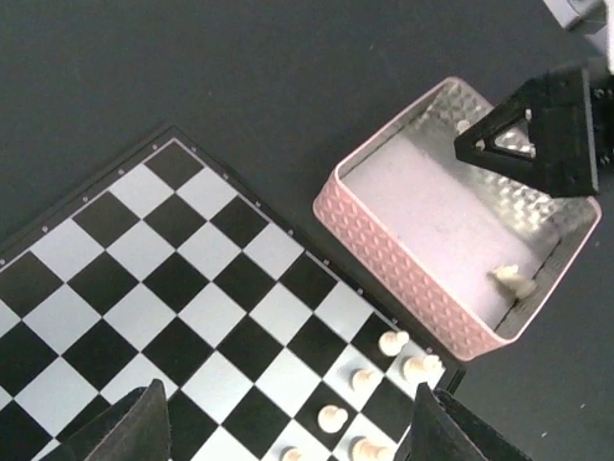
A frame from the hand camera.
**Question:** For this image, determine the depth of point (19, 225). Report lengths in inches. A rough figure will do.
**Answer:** That's 12 in.

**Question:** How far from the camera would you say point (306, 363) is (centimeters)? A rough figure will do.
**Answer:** Approximately 31 cm.

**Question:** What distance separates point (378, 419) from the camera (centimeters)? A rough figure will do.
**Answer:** Somewhere near 31 cm.

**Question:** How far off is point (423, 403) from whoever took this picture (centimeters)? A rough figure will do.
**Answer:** The camera is 9 cm from point (423, 403).

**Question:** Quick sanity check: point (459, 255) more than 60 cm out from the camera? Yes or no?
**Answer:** No

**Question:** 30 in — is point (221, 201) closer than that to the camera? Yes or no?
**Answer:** Yes

